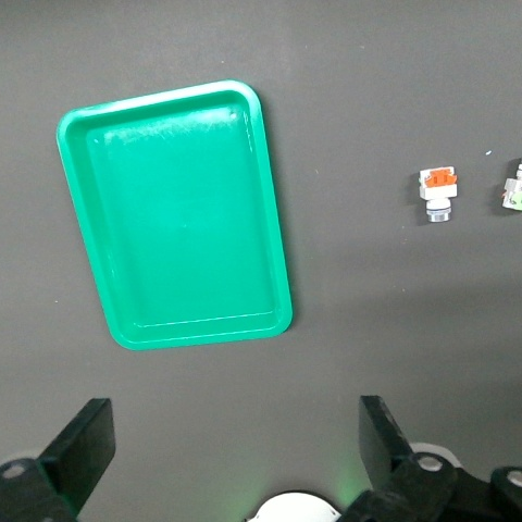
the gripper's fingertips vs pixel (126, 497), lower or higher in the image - Higher.
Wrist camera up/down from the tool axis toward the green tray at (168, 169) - Up.
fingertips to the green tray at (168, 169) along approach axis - 40.3 centimeters.
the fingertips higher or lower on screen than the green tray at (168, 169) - Lower.
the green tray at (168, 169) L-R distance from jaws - Left 11.7 centimeters.
